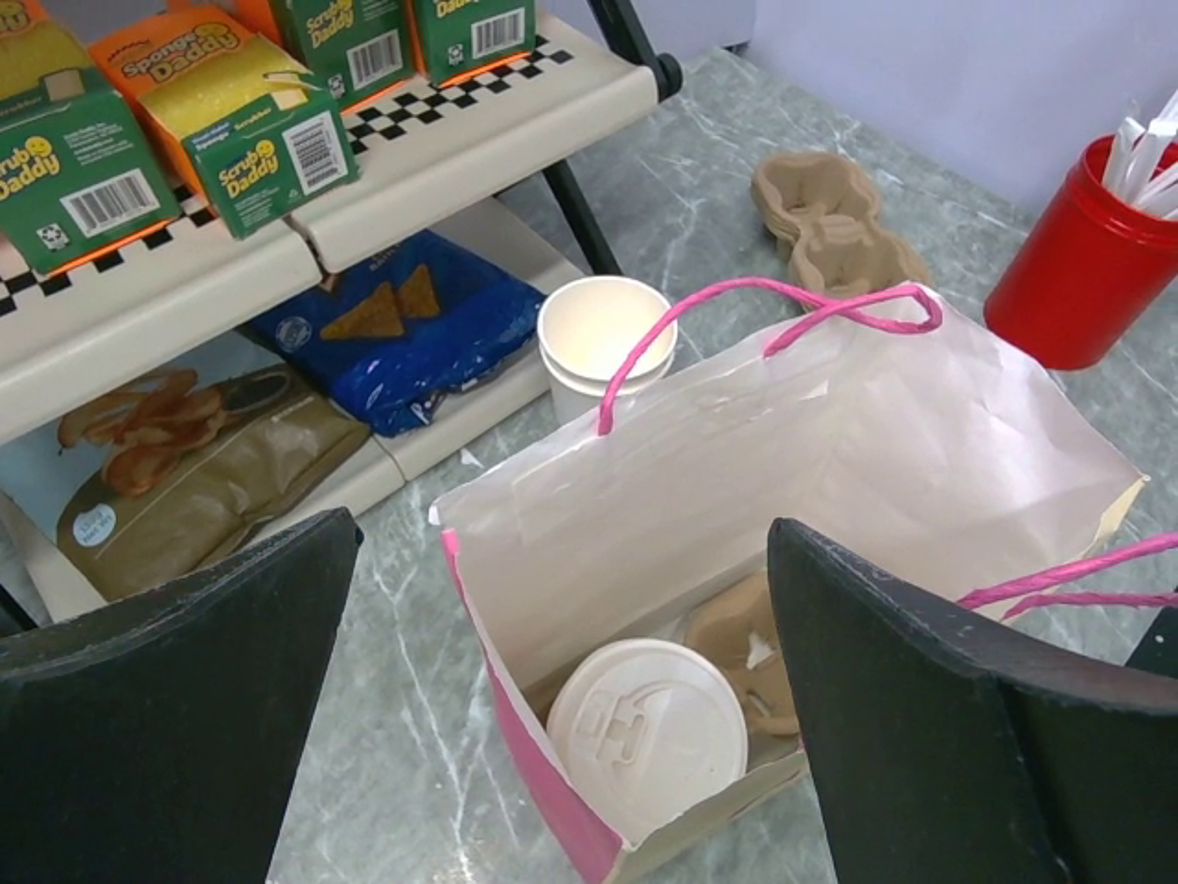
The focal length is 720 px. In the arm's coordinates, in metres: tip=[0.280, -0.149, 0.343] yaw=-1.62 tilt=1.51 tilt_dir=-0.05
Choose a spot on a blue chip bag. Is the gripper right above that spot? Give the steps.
Blue chip bag: pixel (398, 332)
Spot straight below the gripper: (572, 751)
Error right in the picture ≈ -0.137 m
Error up in the picture ≈ 0.307 m
Picture right, in the arm's axes = (cos(yaw), sin(yaw)) = (cos(-1.62), sin(-1.62)) = (-0.049, -0.999)
Picture up, in the arm's axes = (-sin(yaw), cos(yaw)) = (0.999, -0.049)
Move = error right × picture right + error up × picture up = -0.137 × (-0.049, -0.999) + 0.307 × (0.999, -0.049) = (0.313, 0.122) m
Target = tip + move = (0.280, -0.149) + (0.313, 0.122) = (0.593, -0.027) m
Length of the move = √(0.313² + 0.122²) = 0.336 m
Lined up (within 0.02 m)? 0.336 ≥ 0.02, so no
